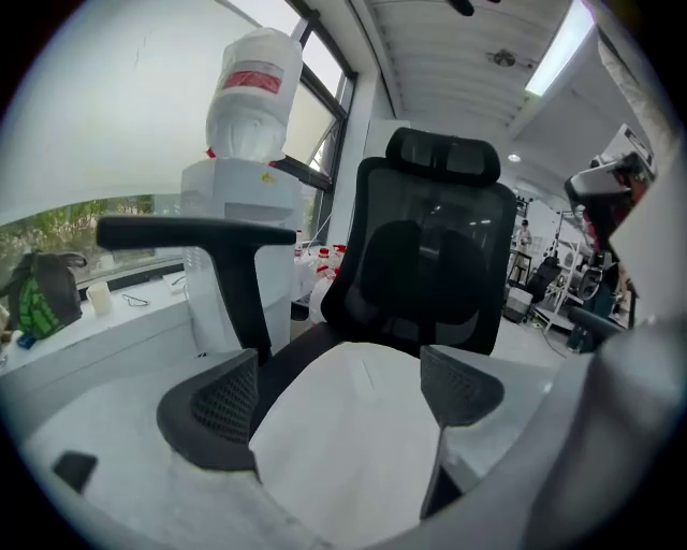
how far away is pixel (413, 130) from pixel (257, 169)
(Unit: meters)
0.504
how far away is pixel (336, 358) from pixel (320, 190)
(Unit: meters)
1.772
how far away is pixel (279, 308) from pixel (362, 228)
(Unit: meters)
0.405
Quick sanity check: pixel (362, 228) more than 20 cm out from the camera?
Yes.
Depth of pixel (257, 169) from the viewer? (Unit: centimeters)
32.2
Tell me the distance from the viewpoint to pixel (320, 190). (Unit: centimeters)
168.5
